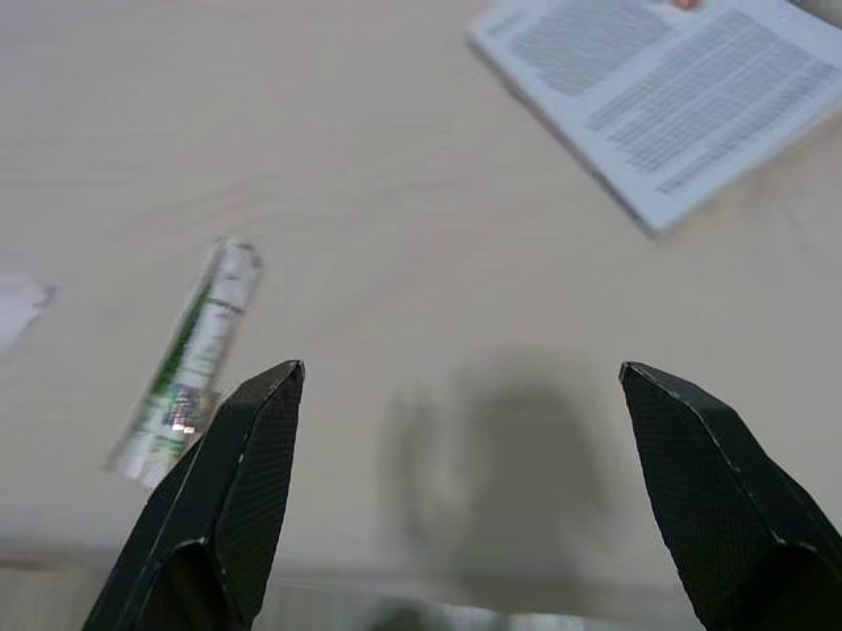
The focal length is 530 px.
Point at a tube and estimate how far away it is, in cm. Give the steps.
Position in the image: (192, 355)
Opposite edges: (137, 480), (253, 247)
Apparent span = √((253 - 137)² + (480 - 247)²) = 260 px
Real span ≈ 14.3 cm
Depth = focal length × real span / apparent span = 530 × 14.3 / 260 = 29.1 cm
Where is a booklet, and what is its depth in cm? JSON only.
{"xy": [672, 92], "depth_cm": 29.9}
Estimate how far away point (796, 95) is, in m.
0.279
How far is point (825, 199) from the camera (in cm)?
28.1
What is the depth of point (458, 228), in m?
0.308
